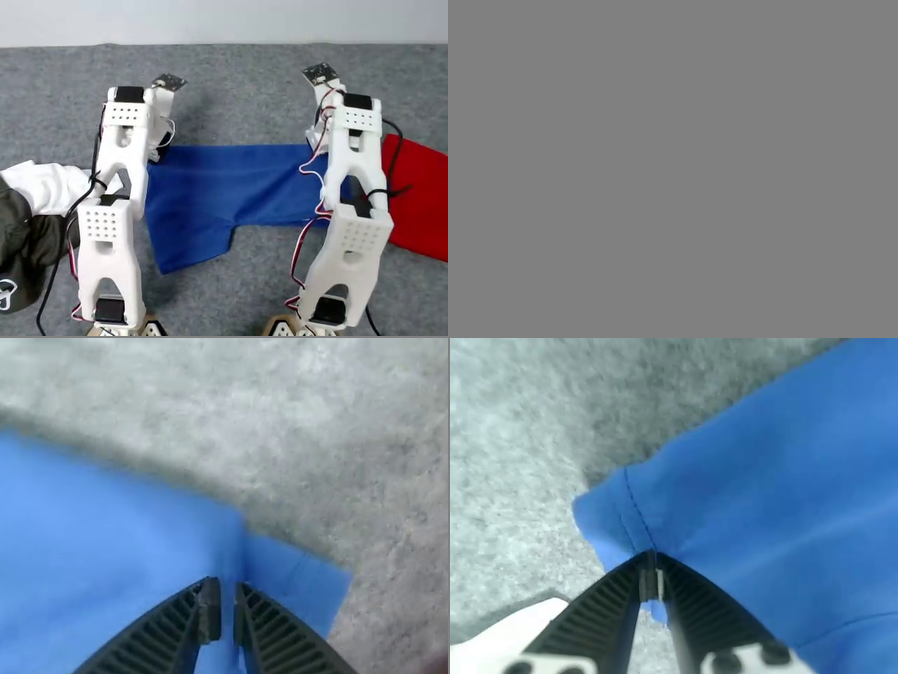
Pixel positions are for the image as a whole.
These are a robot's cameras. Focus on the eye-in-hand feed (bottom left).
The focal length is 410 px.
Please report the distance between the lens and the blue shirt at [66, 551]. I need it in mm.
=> around 140 millimeters
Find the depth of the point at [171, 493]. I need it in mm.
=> around 140 millimeters
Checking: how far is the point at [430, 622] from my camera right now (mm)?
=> around 155 millimeters
